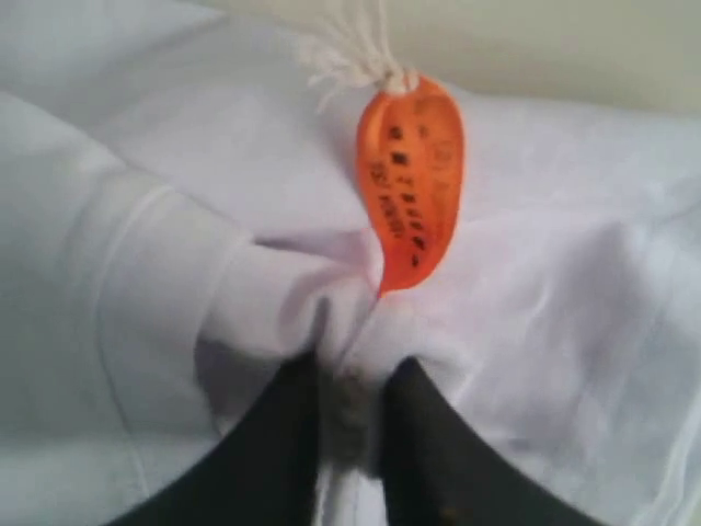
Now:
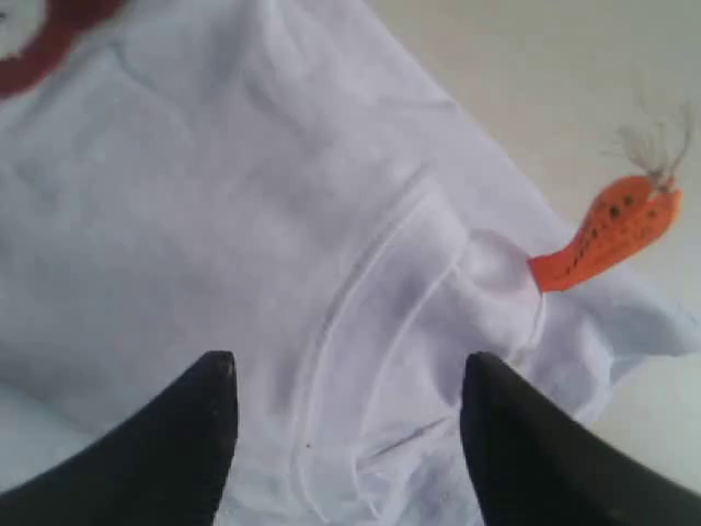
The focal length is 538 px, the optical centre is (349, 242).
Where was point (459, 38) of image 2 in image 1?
out of view
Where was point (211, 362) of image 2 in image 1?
on the gripper
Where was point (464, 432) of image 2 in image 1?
on the gripper
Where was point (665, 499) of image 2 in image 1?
on the gripper
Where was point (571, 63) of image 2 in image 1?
out of view
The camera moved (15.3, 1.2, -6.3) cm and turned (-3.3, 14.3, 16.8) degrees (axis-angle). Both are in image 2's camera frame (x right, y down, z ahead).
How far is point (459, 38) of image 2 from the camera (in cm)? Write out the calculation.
In image 1: out of view, so can't triangulate
Depth: about 22.4 cm
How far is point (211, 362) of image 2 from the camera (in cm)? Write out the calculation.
In image 1: it moves with the camera, so can't triangulate
Depth: about 10.8 cm
